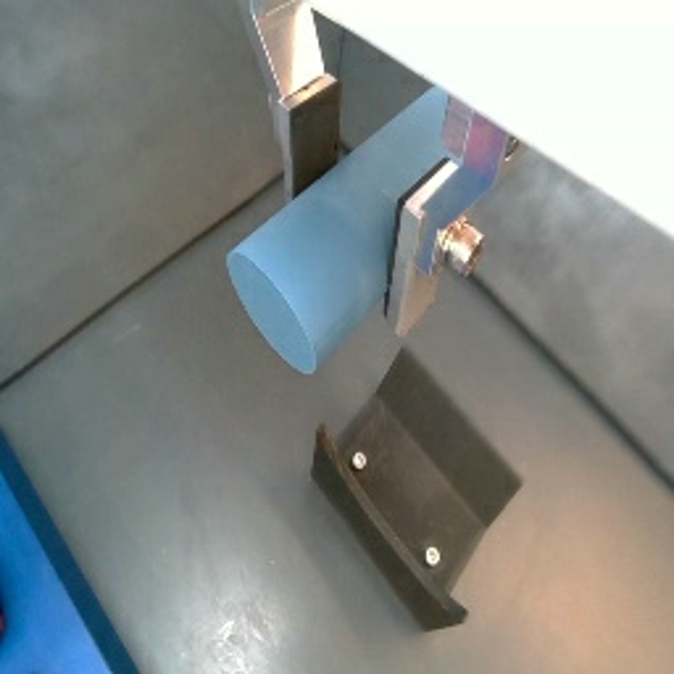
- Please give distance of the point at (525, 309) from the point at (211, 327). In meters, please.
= 0.298
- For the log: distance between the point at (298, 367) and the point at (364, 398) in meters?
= 0.233
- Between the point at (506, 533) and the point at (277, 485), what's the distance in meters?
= 0.186
